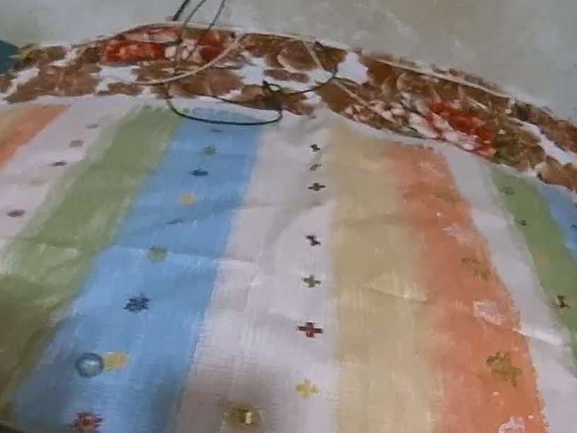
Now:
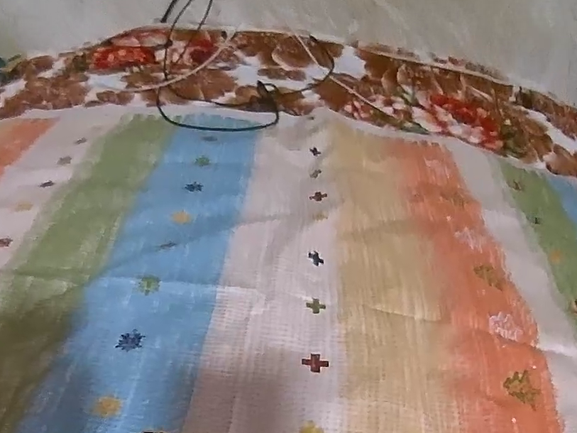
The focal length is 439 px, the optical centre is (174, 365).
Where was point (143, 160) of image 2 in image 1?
[152, 146]
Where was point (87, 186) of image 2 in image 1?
[99, 167]
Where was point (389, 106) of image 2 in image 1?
[387, 110]
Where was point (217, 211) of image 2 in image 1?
[222, 195]
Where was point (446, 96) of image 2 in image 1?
[443, 104]
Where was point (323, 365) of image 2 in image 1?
[317, 332]
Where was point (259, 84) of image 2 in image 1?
[264, 84]
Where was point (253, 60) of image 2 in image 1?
[260, 61]
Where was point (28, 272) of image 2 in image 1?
[40, 240]
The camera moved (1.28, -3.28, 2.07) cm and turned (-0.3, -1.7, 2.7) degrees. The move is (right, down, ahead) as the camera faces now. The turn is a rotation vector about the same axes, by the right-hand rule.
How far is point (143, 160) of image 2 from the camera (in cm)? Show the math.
In image 1: (152, 146)
Lens distortion: too large to triangulate
Depth by eye ~ 51.6 cm
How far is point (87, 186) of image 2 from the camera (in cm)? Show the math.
In image 1: (99, 167)
Lens distortion: too large to triangulate
Depth by eye ~ 48.9 cm
